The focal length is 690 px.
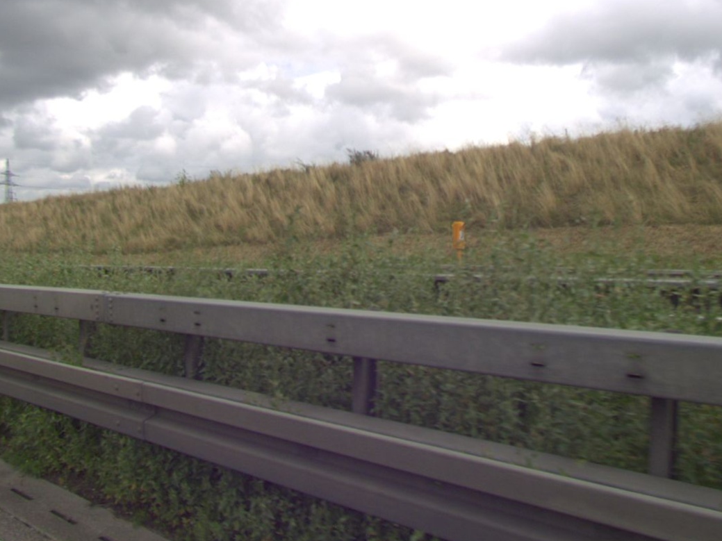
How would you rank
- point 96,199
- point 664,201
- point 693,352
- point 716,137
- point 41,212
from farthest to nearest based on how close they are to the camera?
1. point 41,212
2. point 96,199
3. point 716,137
4. point 664,201
5. point 693,352

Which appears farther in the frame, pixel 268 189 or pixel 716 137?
pixel 268 189

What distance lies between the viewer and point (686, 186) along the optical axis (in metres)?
23.3

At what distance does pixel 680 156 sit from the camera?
2513 cm

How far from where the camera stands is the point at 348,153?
3919 cm

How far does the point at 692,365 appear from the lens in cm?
204

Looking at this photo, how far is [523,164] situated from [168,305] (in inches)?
974

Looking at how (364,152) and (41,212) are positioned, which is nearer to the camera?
(364,152)

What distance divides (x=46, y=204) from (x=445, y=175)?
1767 inches

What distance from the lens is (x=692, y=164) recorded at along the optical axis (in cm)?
2410

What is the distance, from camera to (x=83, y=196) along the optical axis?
59.4 m

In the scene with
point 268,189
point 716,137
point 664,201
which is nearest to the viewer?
point 664,201

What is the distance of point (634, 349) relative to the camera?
214 cm

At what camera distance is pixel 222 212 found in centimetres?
3994

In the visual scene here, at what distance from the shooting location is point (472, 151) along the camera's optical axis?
32.5m

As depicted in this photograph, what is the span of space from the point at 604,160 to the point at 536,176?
8.82ft

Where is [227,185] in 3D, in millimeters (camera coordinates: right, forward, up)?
(-8595, 44515, 5323)

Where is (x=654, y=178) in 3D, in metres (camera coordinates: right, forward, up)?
(10.44, 24.47, 3.20)

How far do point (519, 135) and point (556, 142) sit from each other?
6.69 feet

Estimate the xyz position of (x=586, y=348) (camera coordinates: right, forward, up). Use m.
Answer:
(0.73, 2.26, -0.24)

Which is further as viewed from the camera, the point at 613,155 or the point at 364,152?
the point at 364,152

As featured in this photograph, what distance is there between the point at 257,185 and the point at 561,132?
737 inches

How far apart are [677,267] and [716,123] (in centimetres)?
844
